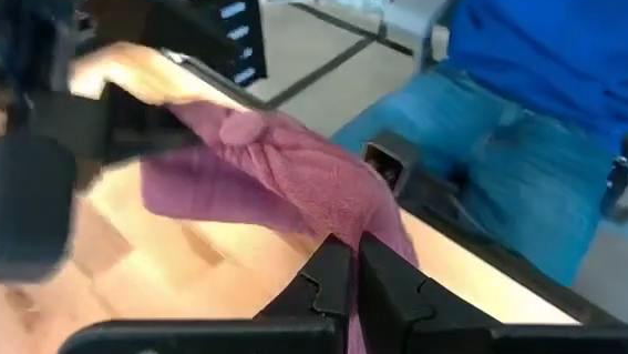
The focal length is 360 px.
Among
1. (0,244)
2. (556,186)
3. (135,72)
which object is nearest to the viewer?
(0,244)

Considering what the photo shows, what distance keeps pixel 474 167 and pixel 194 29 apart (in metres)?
0.554

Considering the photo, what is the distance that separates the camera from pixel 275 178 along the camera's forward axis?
120 millimetres

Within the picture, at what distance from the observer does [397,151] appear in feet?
0.993

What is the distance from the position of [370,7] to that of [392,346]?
2402mm

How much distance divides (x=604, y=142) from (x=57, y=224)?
0.782 meters

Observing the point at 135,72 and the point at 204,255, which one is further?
the point at 135,72

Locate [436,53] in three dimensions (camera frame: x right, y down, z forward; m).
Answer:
(0.330, -0.330, 0.958)

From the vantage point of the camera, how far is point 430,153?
2.118 feet

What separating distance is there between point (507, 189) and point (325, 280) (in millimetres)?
589

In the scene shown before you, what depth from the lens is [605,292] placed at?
1077mm

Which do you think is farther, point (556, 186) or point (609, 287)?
point (609, 287)

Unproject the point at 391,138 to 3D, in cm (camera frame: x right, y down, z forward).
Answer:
(6.8, -3.4, 31.3)

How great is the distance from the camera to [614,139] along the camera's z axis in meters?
0.617

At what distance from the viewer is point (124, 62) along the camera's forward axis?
1.588 ft

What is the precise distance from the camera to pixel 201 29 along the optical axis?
18.8 cm

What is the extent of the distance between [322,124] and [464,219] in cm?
129.5

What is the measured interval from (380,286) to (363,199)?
3.9 centimetres

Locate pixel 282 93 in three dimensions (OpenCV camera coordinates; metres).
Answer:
(-0.146, -0.394, 1.722)

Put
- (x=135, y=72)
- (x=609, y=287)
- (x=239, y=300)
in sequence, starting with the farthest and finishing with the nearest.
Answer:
1. (x=609, y=287)
2. (x=135, y=72)
3. (x=239, y=300)

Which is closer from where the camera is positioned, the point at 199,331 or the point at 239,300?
the point at 199,331

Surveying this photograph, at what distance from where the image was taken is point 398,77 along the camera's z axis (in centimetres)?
182.4

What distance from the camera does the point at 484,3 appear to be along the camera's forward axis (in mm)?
654
